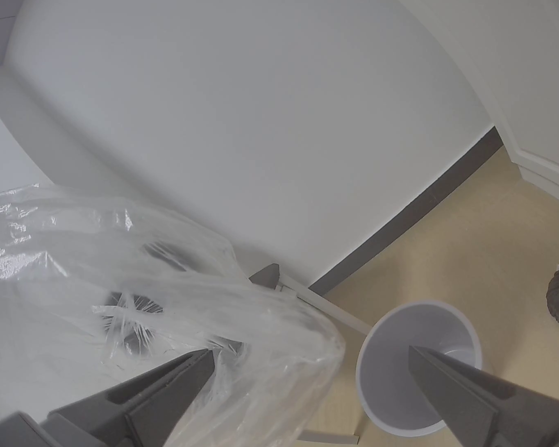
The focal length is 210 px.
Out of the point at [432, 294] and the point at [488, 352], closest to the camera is the point at [488, 352].
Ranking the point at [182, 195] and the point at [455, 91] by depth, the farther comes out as the point at [182, 195].
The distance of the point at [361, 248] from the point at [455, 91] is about 70.8 cm.
